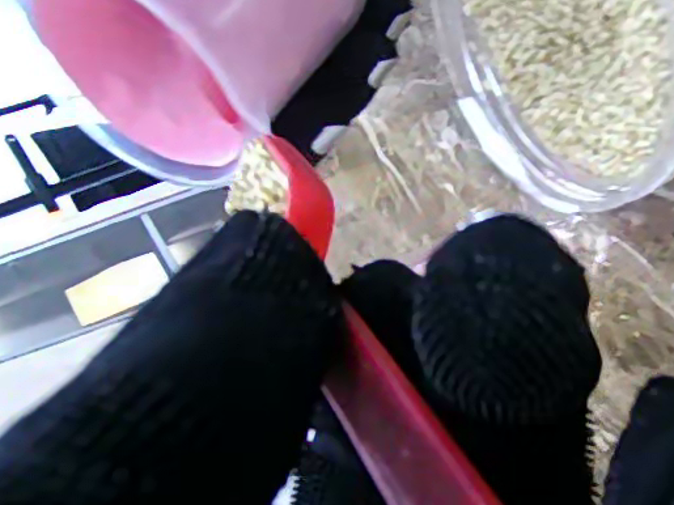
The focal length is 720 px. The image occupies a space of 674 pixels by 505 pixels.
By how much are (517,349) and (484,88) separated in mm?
126

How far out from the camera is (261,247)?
0.295 ft

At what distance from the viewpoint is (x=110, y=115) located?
0.668 ft

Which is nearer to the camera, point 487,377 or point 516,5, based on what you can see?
point 487,377

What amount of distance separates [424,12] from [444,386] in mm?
298

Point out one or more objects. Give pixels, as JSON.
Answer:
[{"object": "pink measuring cup", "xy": [185, 49]}]

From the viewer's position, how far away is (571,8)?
6.20 inches

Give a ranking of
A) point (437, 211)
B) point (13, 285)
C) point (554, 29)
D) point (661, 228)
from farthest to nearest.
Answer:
point (13, 285) → point (437, 211) → point (661, 228) → point (554, 29)

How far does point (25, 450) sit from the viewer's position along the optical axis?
0.068 metres

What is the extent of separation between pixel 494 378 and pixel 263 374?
0.083ft

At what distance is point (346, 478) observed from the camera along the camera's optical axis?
10.1 centimetres

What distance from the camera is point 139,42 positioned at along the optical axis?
20.2 cm

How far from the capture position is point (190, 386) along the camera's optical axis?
7.4 cm

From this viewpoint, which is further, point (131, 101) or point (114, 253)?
point (114, 253)

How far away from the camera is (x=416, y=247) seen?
464 mm

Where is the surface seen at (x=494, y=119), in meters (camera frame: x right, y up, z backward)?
(0.042, 0.035, -0.190)

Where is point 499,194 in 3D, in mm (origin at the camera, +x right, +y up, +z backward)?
(81, 29, -353)

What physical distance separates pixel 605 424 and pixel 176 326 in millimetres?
321
